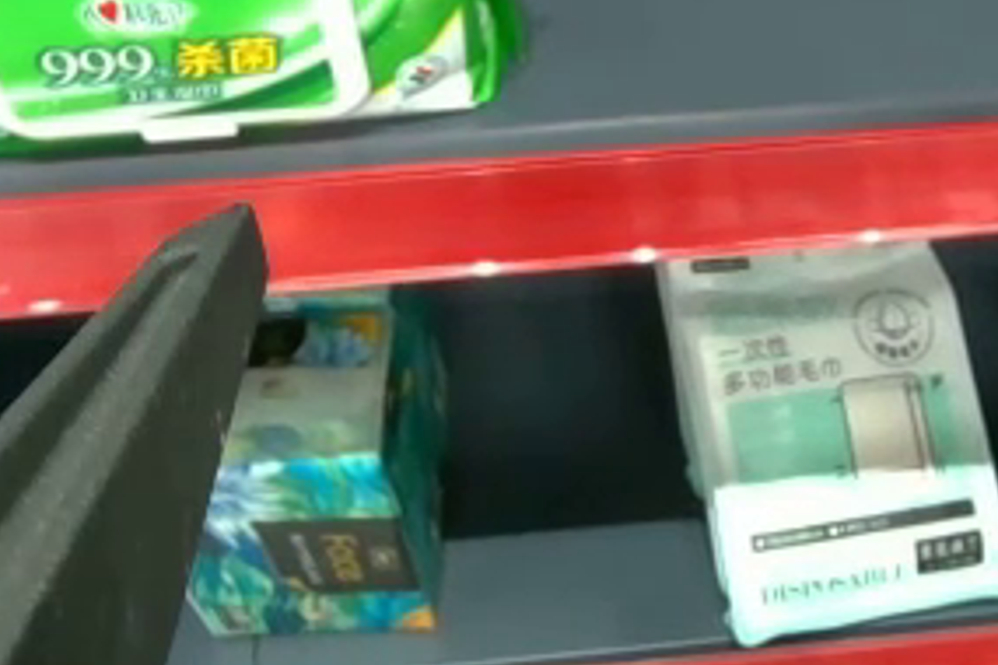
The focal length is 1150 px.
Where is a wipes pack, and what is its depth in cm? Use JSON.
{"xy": [831, 421], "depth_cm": 68.9}
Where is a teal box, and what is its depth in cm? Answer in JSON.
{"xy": [320, 544], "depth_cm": 62.1}
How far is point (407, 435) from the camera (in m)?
0.636
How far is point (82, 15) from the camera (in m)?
0.321
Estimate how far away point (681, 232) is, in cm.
38.2
